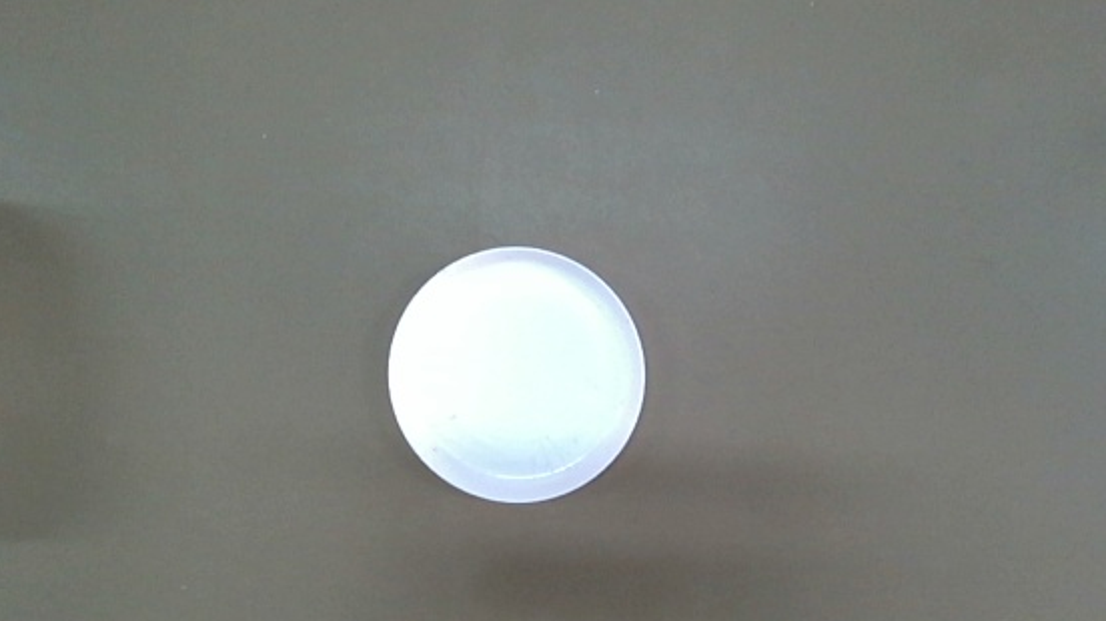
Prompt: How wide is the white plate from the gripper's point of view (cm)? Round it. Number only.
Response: 19

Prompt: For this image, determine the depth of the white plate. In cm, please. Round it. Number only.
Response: 57

